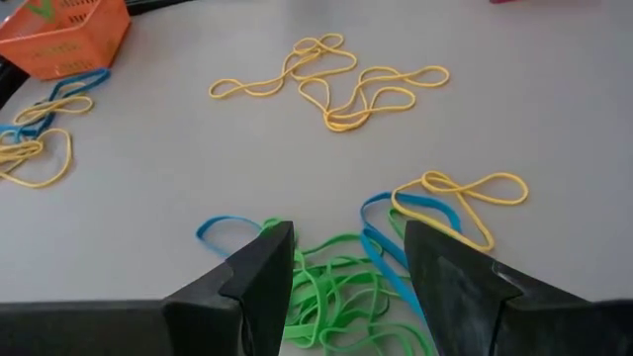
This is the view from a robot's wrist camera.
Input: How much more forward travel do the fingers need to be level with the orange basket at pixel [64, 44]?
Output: ~0.289 meters.
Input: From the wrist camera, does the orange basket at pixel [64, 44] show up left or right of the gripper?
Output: Left.
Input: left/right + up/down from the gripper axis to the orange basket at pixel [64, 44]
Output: Left: 0.298 meters / up: 0.077 meters.
